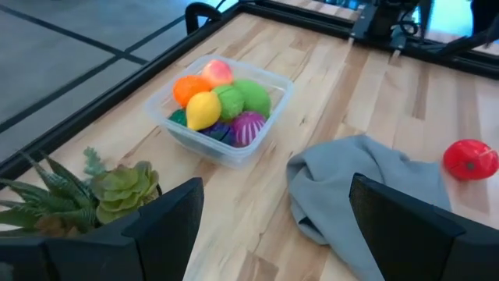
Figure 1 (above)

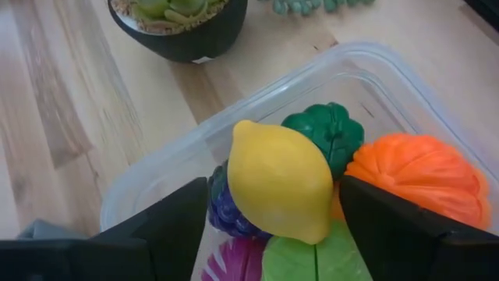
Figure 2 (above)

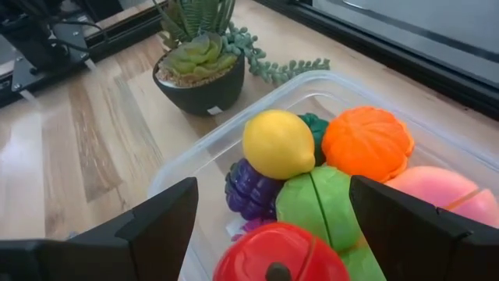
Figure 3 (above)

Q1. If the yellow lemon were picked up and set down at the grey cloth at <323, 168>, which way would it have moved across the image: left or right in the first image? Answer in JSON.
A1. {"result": "right"}

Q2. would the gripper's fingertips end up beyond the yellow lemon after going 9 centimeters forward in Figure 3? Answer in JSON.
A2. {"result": true}

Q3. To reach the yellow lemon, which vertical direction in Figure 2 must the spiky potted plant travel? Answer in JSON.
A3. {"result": "down"}

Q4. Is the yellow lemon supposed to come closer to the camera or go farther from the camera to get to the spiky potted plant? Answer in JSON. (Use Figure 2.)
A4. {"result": "farther"}

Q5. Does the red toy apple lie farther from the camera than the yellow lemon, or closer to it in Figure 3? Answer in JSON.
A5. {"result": "closer"}

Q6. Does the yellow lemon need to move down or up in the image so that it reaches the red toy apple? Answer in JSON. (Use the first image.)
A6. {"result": "down"}

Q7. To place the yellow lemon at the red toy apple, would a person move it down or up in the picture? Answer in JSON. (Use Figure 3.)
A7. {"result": "down"}

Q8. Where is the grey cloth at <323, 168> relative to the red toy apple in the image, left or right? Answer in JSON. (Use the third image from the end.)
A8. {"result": "left"}

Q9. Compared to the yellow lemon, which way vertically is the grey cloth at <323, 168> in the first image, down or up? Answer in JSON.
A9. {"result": "down"}

